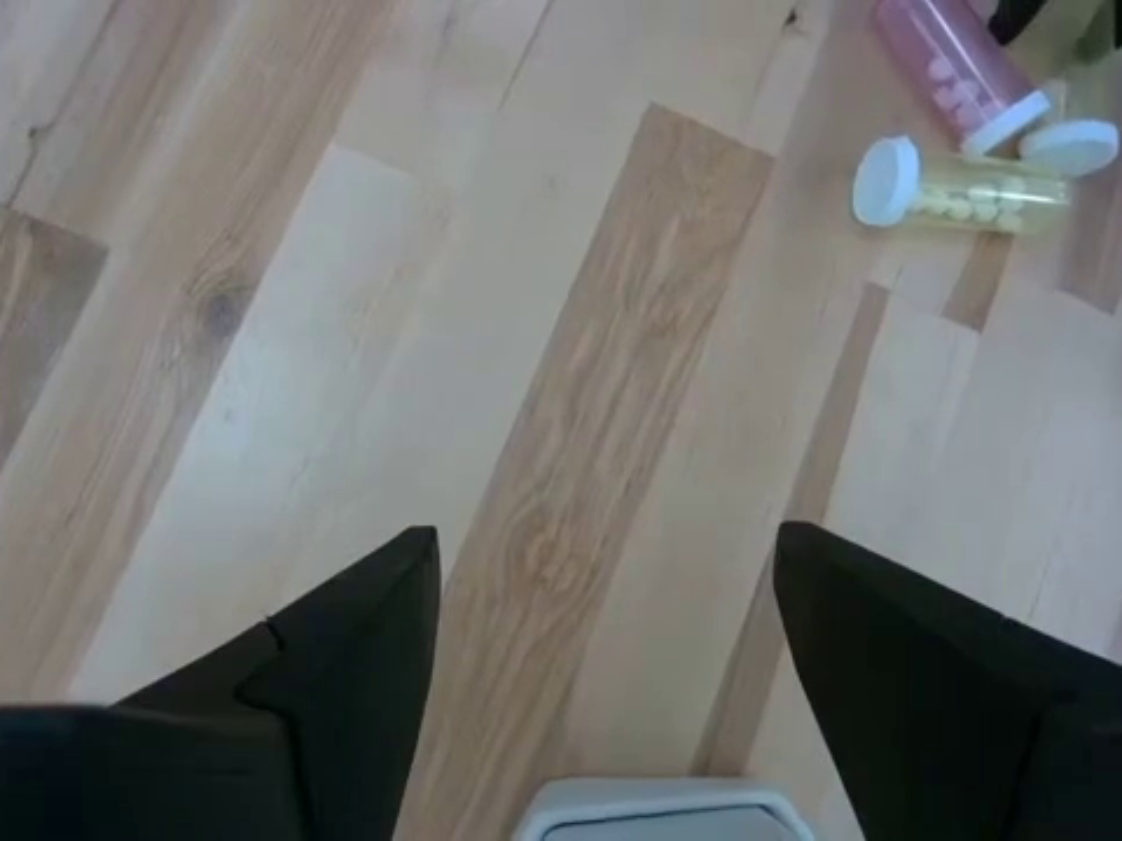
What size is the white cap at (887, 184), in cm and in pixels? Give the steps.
Actual span ≈ 2.6 cm
Endpoints: (887, 138), (887, 225)
Span in pixels = 225 − 138 = 87 px
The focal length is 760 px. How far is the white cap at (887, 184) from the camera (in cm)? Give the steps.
Distance = focal length × actual span / span in pixels = 760 × 2.6 / 87 = 22.7 cm
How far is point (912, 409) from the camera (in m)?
0.249
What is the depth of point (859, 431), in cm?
24.6
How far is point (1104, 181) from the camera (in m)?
0.264
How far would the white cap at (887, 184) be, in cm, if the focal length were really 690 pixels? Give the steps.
Distance = focal length × actual span / span in pixels = 690 × 2.6 / 87 = 20.6 cm
